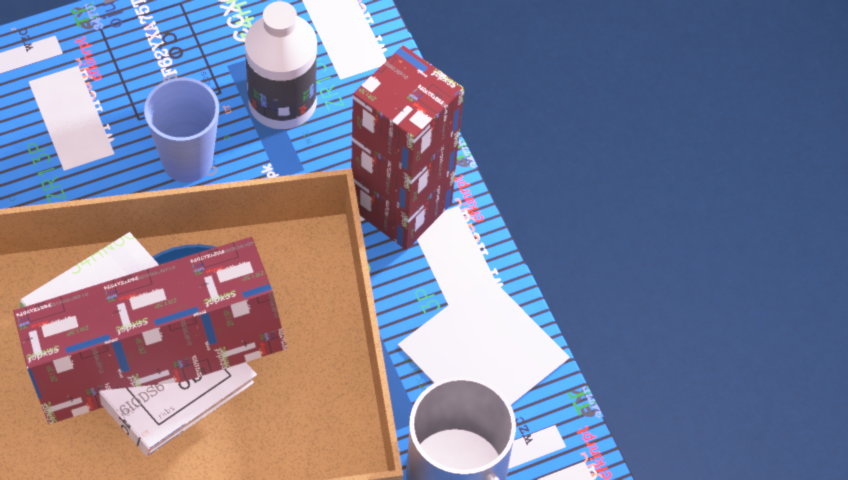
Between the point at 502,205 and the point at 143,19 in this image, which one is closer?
the point at 143,19

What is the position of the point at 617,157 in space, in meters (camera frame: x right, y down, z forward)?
(0.282, -0.120, 3.107)

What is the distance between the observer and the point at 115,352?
1.775 m

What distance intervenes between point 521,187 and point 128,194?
125.6 centimetres

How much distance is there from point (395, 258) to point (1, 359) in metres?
0.365

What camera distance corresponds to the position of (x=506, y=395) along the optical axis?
6.188 ft

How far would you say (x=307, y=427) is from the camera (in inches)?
73.34

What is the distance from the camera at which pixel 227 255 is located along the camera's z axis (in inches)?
71.70

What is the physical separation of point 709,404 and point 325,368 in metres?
1.139

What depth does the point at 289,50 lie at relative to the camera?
1922 millimetres

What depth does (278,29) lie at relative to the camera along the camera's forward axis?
1.901 metres

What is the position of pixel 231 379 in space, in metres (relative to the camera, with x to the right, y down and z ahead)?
(-0.166, 0.120, 1.835)

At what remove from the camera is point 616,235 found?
9.984ft

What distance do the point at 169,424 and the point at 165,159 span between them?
0.903ft

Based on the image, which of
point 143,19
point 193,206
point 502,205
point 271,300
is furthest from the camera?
point 502,205

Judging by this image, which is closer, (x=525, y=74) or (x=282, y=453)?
(x=282, y=453)

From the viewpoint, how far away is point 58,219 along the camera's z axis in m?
1.895
